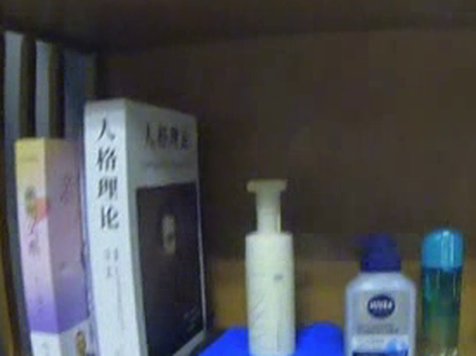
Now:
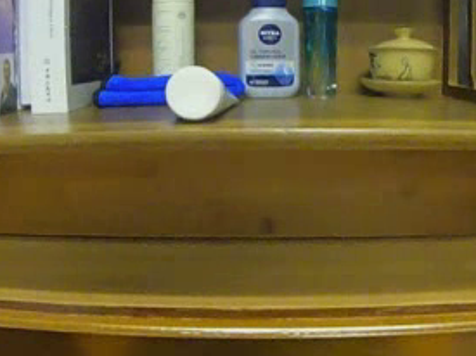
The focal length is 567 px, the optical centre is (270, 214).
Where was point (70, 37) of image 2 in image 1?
[144, 322]
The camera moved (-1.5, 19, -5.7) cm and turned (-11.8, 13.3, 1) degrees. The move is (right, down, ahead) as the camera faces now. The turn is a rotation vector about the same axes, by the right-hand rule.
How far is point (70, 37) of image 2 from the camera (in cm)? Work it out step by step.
In image 1: (144, 322)
Lens distortion: too large to triangulate
Depth ≈ 45.3 cm
